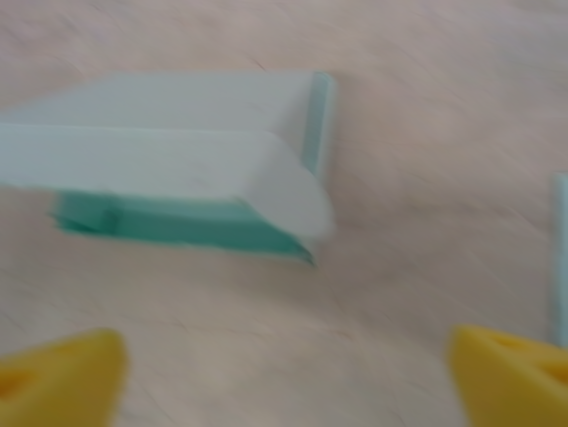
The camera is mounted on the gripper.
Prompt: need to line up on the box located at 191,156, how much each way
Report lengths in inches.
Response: Move 1.1 inches to the left and 1.6 inches up.

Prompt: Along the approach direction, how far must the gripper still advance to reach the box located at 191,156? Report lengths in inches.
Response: 1.5 inches.

